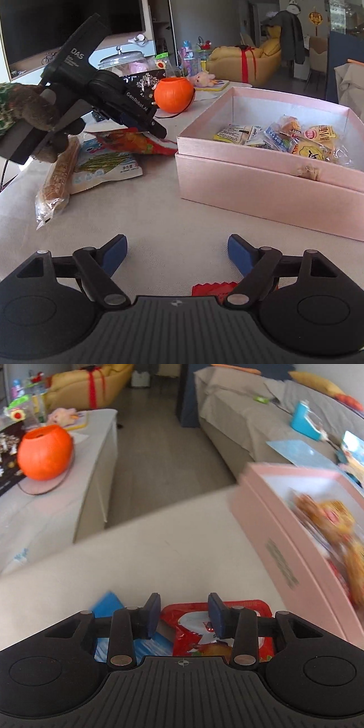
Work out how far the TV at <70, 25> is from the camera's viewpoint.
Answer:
1352 millimeters
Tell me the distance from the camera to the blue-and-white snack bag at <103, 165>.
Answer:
253 millimeters
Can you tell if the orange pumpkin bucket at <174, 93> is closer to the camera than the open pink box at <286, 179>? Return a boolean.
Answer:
false
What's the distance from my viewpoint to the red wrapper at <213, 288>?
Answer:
126 millimeters
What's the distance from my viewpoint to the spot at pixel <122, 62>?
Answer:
786 millimeters
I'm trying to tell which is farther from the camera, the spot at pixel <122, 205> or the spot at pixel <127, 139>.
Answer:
the spot at pixel <127, 139>
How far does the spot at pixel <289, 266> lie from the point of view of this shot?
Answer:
78 millimeters
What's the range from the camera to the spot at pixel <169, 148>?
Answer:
270 millimeters
